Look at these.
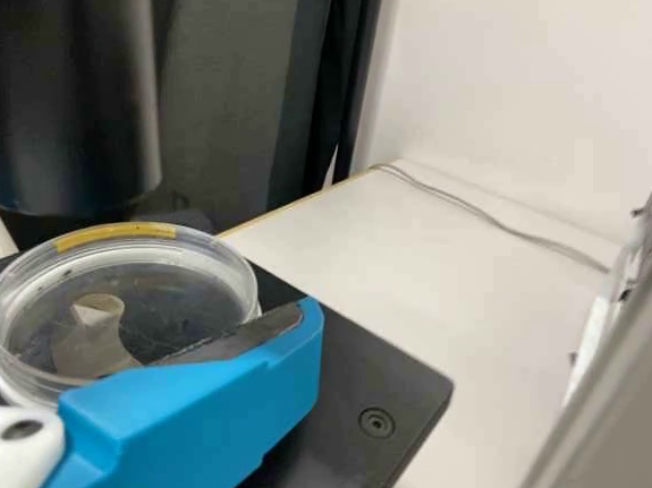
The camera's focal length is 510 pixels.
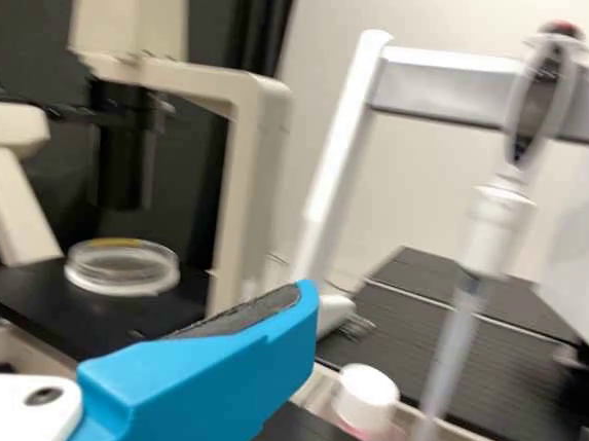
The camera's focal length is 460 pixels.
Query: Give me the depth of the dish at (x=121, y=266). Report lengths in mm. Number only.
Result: 450
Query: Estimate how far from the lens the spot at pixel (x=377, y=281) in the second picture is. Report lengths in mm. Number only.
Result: 599
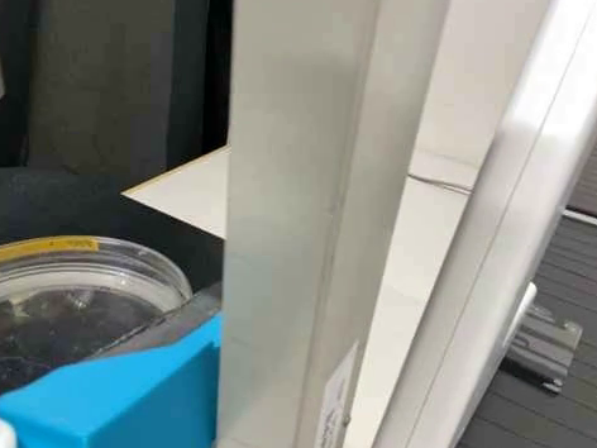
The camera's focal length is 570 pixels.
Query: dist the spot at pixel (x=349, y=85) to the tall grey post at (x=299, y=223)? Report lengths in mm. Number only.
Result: 25
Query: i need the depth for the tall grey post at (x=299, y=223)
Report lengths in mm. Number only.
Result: 96
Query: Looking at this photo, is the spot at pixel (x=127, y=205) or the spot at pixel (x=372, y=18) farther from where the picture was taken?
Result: spot at pixel (x=127, y=205)
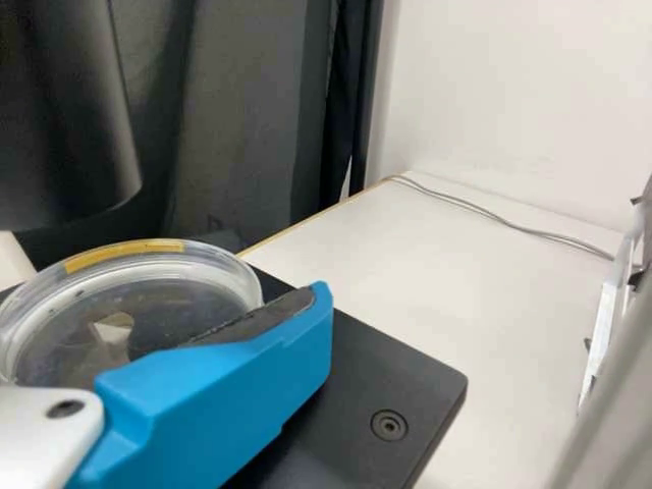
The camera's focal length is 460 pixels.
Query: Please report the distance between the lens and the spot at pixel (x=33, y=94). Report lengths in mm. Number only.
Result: 90
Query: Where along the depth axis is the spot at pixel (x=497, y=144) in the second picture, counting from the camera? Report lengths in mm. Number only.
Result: 875
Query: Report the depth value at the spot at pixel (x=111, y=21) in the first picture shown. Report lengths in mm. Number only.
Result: 108
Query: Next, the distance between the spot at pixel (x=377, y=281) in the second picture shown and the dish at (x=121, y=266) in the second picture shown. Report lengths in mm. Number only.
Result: 314
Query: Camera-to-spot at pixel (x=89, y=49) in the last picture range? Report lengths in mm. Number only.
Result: 96
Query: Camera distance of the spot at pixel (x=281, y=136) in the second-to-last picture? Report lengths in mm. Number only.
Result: 90
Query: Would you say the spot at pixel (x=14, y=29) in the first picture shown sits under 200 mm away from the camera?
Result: yep
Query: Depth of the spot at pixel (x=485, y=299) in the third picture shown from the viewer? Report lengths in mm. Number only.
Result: 142
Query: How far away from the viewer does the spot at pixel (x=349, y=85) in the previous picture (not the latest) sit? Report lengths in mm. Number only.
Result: 82
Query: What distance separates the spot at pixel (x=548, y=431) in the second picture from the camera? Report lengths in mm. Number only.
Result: 323
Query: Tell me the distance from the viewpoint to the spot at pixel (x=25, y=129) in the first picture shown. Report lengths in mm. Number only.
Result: 108
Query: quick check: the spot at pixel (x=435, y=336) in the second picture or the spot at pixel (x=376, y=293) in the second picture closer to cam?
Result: spot at pixel (x=435, y=336) in the second picture
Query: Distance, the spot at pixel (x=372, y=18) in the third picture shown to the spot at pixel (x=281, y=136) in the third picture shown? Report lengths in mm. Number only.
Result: 23
